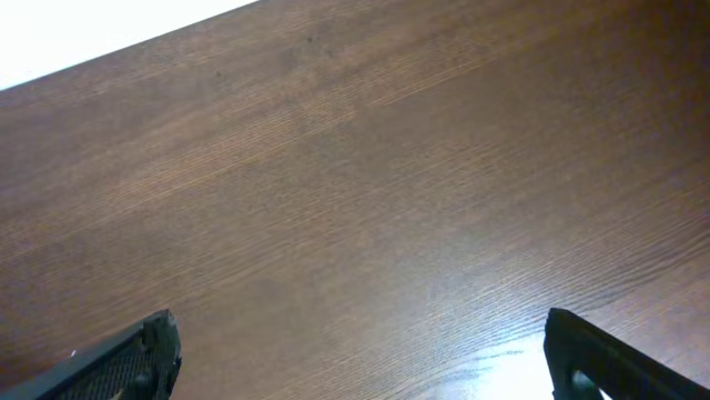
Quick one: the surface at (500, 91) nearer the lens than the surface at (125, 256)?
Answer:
No
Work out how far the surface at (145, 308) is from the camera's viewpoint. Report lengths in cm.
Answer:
Approximately 31.8 cm
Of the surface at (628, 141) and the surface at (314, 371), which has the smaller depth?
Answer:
The surface at (314, 371)
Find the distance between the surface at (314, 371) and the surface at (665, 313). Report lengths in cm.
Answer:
Approximately 35.7 cm
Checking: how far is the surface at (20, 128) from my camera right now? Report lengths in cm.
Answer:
Approximately 32.7 cm
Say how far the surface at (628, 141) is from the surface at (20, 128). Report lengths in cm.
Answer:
Approximately 60.3 cm
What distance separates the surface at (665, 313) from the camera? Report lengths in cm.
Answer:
Approximately 36.3 cm
